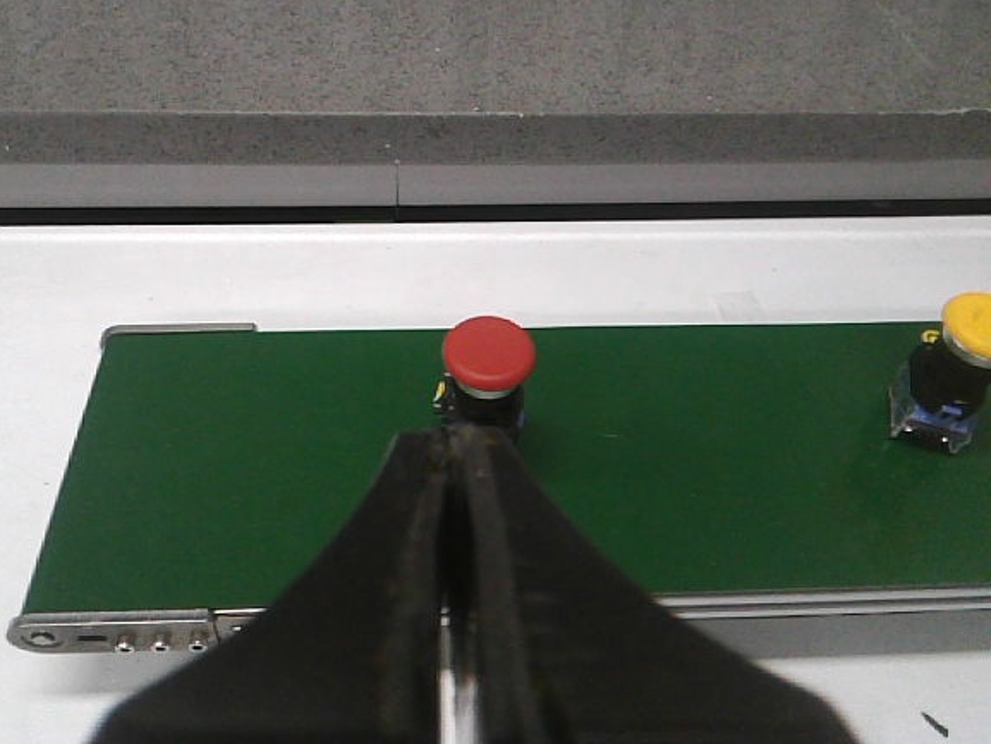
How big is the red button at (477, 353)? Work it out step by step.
Physical span: about 3.9 cm
Edge pixels: (443, 353), (535, 353)
Span in the image = 535 - 443 = 92 px
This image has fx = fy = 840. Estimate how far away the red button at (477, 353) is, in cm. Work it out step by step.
Depth = focal length * physical span / span in the image = 840 * 3.9 / 92 = 35.6 cm
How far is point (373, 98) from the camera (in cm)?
55.2
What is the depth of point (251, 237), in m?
0.594
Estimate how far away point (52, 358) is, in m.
0.512
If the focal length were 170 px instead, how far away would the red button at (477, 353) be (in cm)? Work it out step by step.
Depth = focal length * physical span / span in the image = 170 * 3.9 / 92 = 7.2 cm
